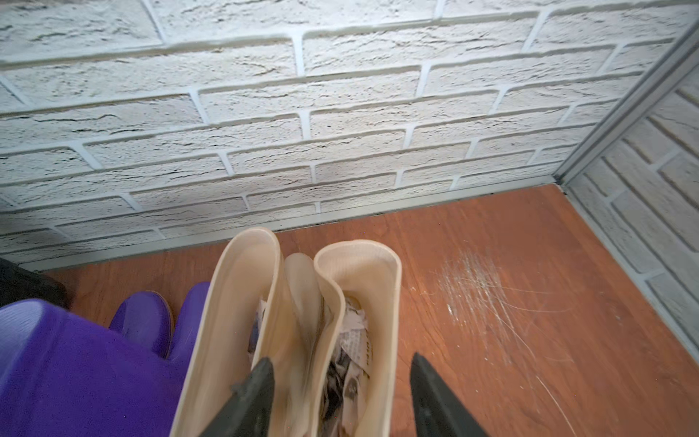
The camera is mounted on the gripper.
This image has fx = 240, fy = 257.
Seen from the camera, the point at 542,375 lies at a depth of 371 millimeters.
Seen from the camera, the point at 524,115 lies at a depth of 432 millimeters.
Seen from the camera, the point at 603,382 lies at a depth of 366 millimeters.
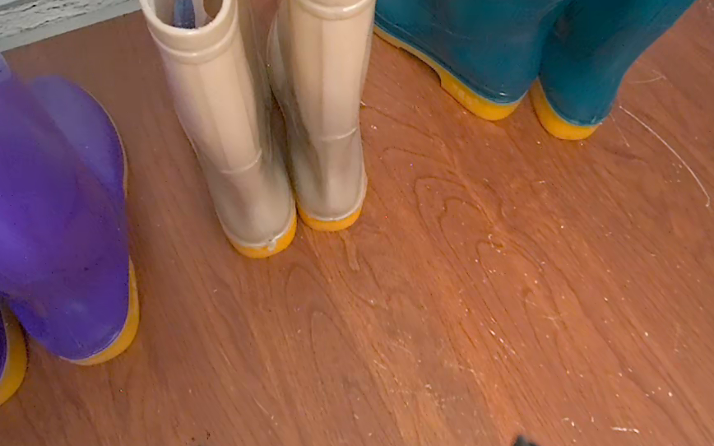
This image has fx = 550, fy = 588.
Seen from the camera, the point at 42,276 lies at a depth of 286 millimeters.
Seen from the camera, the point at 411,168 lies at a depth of 492 millimeters.
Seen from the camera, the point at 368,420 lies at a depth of 406 millimeters.
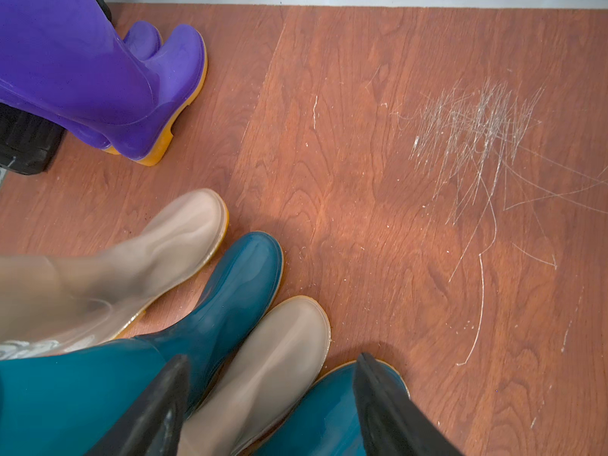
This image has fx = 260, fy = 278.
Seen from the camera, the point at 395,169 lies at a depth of 345 millimeters.
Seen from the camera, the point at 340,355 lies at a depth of 311 millimeters.
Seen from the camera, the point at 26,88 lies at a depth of 234 millimeters.
